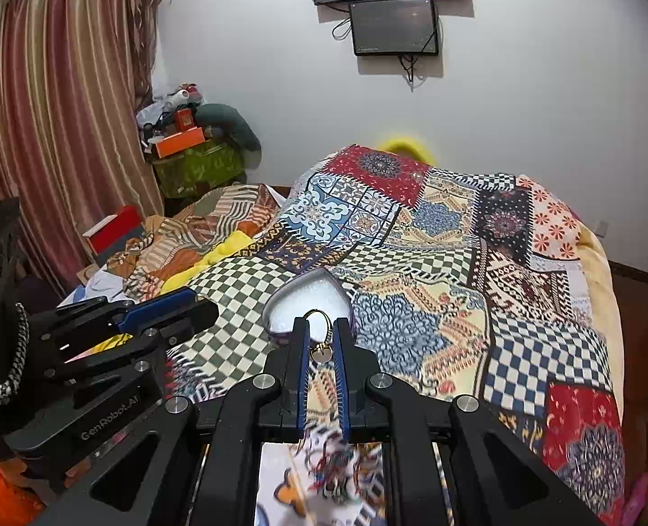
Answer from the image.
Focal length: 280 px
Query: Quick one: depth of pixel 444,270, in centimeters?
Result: Close to 36.4 centimeters.
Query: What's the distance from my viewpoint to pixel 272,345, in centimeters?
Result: It's roughly 30.3 centimeters from the lens.
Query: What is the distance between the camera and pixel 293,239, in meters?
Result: 0.508 meters or so.
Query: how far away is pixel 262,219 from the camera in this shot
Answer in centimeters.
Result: 99.3 centimeters, roughly.
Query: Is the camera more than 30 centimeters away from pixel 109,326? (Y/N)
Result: N
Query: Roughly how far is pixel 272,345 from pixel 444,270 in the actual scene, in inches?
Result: My estimate is 9.7 inches.
